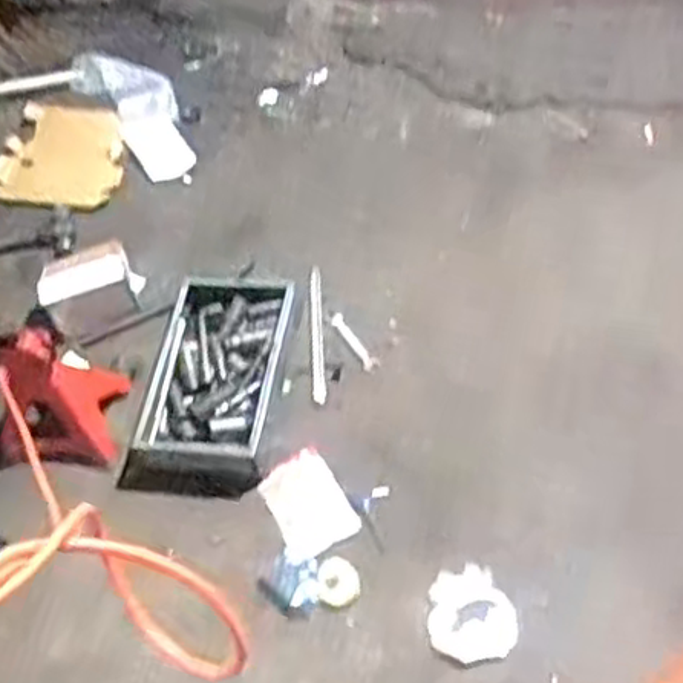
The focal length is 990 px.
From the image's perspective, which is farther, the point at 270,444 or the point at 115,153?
the point at 115,153

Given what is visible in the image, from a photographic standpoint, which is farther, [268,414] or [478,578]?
[268,414]

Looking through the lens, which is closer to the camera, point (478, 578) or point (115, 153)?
point (478, 578)

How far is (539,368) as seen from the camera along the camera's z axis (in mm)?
1662

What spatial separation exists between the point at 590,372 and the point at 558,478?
178mm

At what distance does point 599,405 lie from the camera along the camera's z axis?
154.0cm

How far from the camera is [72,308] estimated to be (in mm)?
1721

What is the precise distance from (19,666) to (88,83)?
122.9 cm

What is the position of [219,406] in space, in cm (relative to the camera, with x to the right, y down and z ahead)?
(-19.6, 10.5, 158.7)

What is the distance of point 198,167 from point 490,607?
106.8 cm

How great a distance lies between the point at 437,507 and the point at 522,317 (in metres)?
0.371

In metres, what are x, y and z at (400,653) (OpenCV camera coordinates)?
(0.084, 0.444, 1.403)

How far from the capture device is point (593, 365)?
1.549 m

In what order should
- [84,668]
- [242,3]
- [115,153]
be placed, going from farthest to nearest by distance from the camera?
[242,3]
[115,153]
[84,668]

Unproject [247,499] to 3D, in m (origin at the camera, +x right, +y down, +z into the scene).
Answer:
(-0.144, 0.243, 1.509)

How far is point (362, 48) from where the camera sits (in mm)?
1999

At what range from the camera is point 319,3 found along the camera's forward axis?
6.659 feet

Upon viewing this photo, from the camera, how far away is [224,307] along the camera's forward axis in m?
1.674

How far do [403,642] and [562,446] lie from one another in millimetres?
386

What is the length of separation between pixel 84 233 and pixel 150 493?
602mm

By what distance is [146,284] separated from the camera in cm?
180.3

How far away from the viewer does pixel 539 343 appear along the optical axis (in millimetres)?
1671

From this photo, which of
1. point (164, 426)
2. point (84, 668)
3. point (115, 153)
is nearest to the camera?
point (84, 668)
